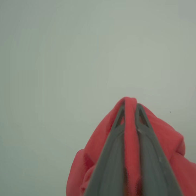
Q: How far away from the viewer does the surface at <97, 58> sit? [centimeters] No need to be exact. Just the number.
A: 43
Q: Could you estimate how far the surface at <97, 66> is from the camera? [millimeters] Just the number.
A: 433
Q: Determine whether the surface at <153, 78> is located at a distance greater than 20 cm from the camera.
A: yes
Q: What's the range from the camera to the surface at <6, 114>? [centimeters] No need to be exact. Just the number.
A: 51
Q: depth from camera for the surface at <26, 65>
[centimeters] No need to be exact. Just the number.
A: 47
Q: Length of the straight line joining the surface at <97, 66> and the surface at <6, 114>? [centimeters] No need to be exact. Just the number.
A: 35
